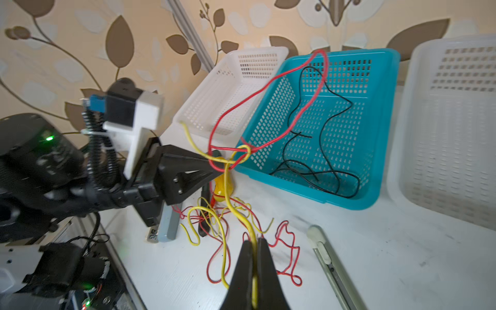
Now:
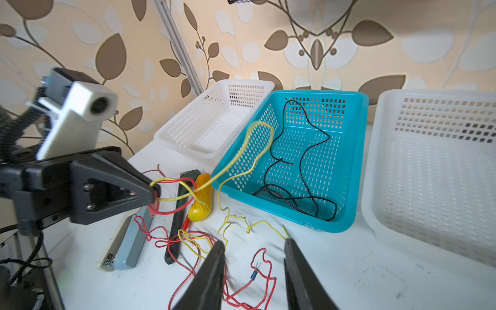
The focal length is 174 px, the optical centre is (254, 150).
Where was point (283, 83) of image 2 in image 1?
[298, 47]
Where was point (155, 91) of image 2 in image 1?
[167, 72]
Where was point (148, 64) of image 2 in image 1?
[155, 44]
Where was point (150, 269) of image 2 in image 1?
[187, 241]
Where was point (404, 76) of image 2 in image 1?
[447, 20]
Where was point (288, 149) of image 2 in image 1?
[306, 122]
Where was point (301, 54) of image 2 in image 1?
[318, 9]
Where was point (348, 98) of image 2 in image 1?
[374, 57]
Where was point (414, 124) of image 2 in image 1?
[456, 80]
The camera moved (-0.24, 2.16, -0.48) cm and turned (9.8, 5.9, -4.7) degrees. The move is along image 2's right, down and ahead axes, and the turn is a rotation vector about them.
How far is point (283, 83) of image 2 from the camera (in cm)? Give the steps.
Same point in image 1: (298, 47)
Lens distortion: small, but non-square pixels can throw off triangulation
Depth: about 60.9 cm
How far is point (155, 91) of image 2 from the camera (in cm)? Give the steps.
Same point in image 1: (167, 72)
Lens distortion: small, but non-square pixels can throw off triangulation
Depth: about 74.5 cm
